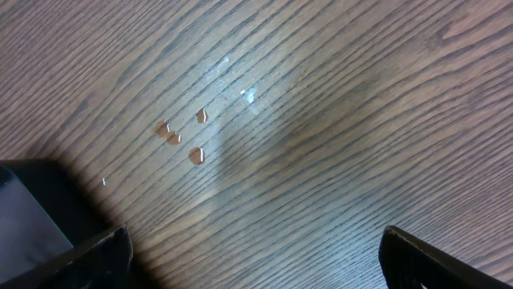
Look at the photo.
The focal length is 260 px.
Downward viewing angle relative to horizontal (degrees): 80
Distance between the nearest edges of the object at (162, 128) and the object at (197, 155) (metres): 0.023
